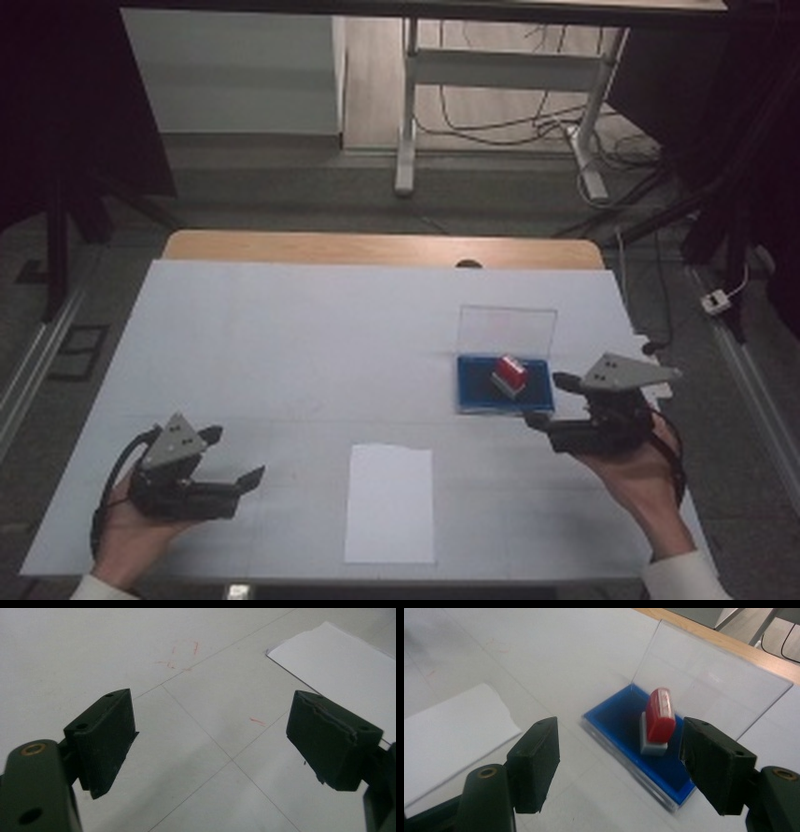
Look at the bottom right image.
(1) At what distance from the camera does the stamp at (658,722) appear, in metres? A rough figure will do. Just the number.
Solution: 0.18
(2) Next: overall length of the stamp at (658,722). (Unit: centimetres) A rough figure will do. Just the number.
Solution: 7
